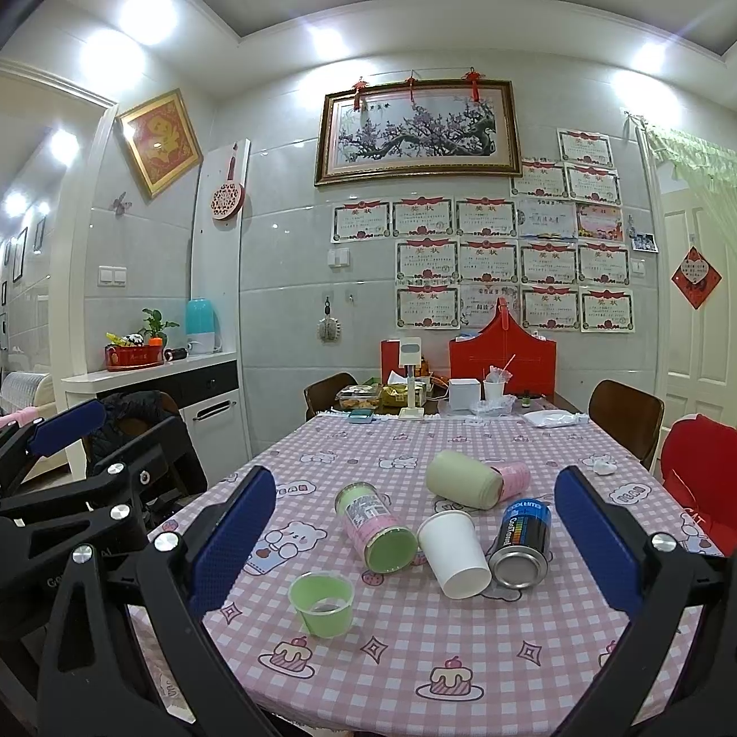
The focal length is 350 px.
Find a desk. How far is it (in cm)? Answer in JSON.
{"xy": [473, 652], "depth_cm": 23.7}
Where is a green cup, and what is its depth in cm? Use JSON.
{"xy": [322, 604], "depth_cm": 30.1}
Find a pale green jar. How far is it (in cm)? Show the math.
Location: (464, 479)
Endpoints: (456, 502), (473, 459)
Span in the image = √((473 − 456)² + (502 − 459)²) = 46 px
Real span ≈ 7.1 cm
Depth = focal length × real span / span in the image = 350 × 7.1 / 46 = 54.0 cm
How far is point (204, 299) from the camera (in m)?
1.604
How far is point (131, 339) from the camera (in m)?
1.055
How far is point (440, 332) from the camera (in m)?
1.500
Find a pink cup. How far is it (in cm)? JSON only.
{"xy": [511, 477], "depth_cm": 51.4}
